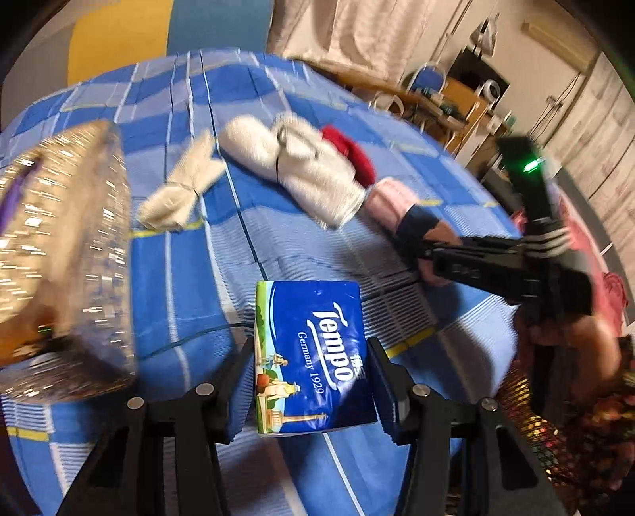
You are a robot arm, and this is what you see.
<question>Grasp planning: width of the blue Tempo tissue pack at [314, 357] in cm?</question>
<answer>5.0 cm</answer>
